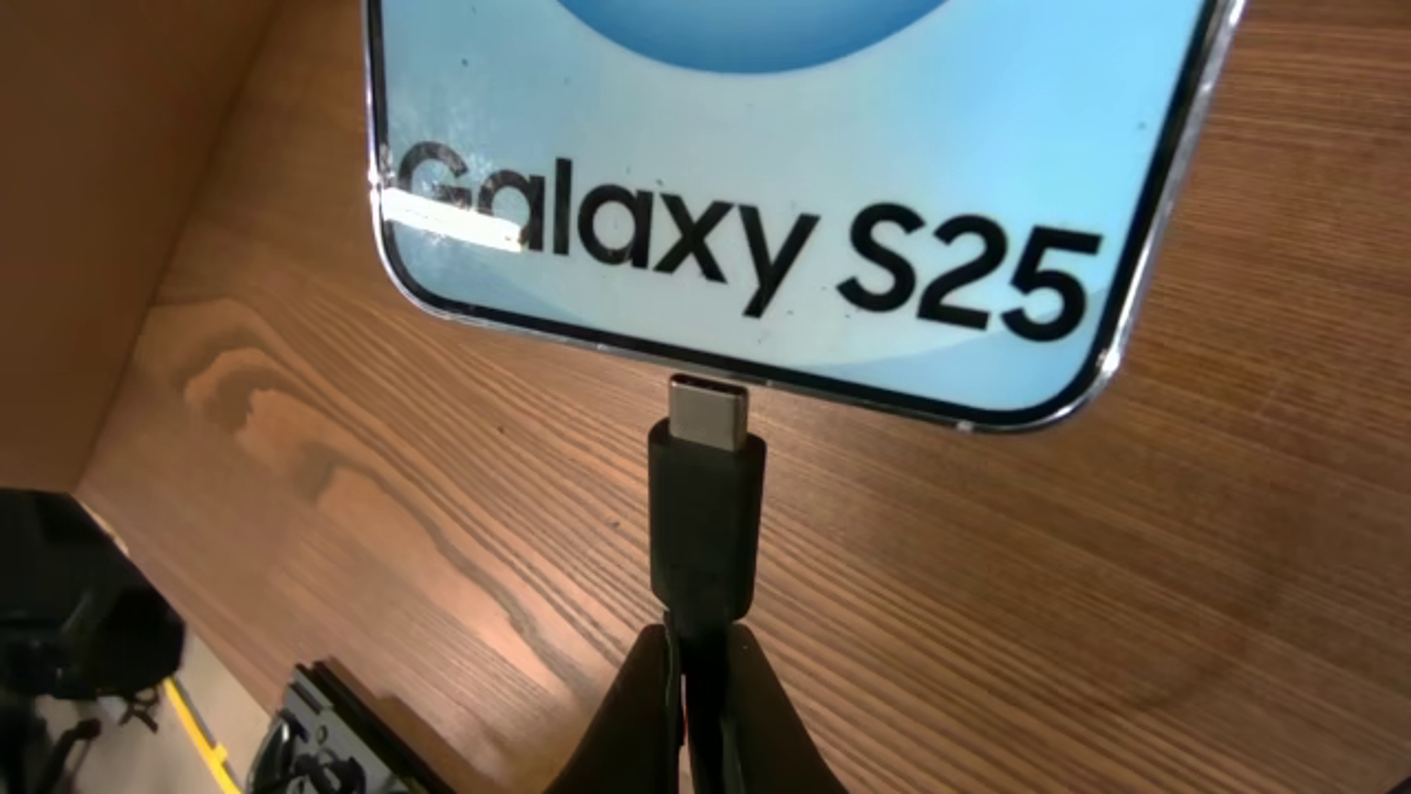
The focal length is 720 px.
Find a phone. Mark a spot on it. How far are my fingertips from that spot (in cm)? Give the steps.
Where the fingertips would meet: at (697, 657), depth ≈ 9.5 cm
Phone: at (796, 133), depth ≈ 5.9 cm
Forward = object depth − fingertip depth = 5.9 − 9.5 = -3.6 cm
Right of the fingertips ≈ 0.8 cm
Down from the fingertips ≈ -5.6 cm
Total distance = √(forward² + right² + down²) = √((-3.6)² + 0.8² + (-5.6)²) = 6.7 cm
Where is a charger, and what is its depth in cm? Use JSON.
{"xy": [706, 497], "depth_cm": 8.4}
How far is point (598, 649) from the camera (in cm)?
38.5
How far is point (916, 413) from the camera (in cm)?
6.3
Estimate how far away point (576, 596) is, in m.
0.396
